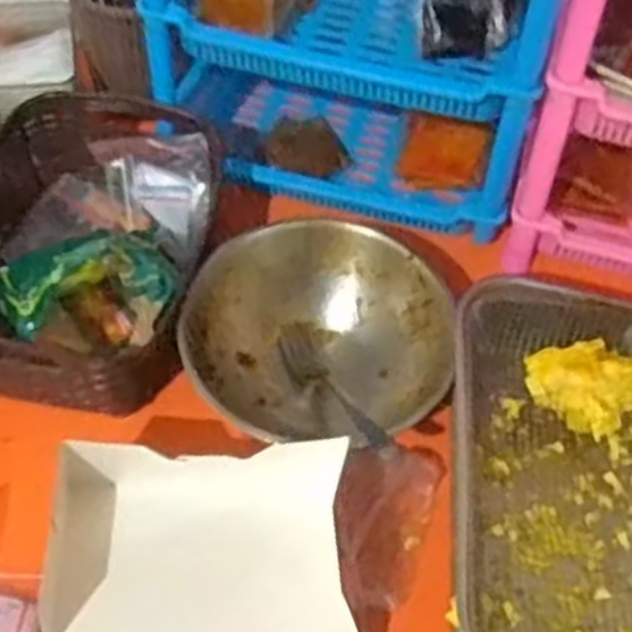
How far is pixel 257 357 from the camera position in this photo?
752 mm

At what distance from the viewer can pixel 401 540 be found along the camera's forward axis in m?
0.666

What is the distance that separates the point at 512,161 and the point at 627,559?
30.2 cm

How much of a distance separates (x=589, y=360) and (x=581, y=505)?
101 mm

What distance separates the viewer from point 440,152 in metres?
0.866

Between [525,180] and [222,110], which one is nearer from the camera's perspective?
[525,180]

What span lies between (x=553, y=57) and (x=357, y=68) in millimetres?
161

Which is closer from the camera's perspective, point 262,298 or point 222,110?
point 262,298

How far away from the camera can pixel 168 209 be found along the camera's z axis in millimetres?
817

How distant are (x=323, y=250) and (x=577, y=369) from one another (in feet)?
0.701

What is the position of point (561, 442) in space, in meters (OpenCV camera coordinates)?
(0.176, 0.090, 0.695)

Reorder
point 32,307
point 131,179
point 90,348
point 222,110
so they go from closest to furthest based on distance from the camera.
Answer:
point 32,307 → point 90,348 → point 131,179 → point 222,110

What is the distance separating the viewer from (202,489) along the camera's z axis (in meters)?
0.621

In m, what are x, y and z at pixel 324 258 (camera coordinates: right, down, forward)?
(0.007, -0.046, 0.763)

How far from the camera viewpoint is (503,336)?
0.724 meters

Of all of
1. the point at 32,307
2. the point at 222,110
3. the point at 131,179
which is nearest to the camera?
the point at 32,307

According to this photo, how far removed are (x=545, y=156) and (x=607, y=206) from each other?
151mm

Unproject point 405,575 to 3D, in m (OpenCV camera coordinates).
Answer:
(0.060, 0.172, 0.653)

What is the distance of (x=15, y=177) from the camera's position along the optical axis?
0.799 meters

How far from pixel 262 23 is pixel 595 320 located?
0.359m

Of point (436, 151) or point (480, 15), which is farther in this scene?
point (436, 151)

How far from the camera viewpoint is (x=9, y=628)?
0.621 meters

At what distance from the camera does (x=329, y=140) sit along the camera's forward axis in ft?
2.948
